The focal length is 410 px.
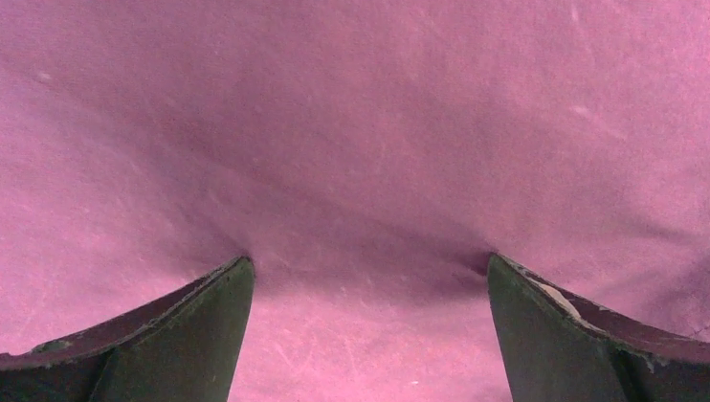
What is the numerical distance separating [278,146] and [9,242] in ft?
0.363

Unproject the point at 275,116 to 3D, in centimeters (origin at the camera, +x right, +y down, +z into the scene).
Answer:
(-2.2, -2.3, 11.6)

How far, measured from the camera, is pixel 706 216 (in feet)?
0.413

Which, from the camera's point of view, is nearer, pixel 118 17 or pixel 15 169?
pixel 118 17

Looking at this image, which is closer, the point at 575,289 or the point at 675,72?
the point at 675,72

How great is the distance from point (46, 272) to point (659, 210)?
21.9 cm

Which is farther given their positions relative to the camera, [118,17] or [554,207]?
[554,207]

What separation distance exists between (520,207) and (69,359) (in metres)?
0.118

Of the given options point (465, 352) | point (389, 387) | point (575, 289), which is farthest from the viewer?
point (389, 387)

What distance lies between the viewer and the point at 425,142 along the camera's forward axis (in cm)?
11.8

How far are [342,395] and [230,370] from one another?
101 millimetres

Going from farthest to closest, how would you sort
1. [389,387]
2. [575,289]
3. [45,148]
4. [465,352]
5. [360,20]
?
[389,387] → [465,352] → [575,289] → [45,148] → [360,20]

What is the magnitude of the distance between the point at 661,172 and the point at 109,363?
0.475 feet

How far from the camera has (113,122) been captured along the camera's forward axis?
0.394 feet

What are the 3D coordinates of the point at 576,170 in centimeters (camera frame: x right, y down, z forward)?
(6.6, -0.9, 12.0)

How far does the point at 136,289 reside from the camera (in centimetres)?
16.5

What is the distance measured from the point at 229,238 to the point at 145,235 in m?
0.029

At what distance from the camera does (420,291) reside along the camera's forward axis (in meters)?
0.156

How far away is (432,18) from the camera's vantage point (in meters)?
0.098

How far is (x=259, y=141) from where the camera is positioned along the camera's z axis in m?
0.121

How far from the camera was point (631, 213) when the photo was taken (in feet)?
0.419

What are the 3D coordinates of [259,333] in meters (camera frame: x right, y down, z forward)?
(-0.041, 0.057, 0.178)

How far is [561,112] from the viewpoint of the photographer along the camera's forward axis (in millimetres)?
109
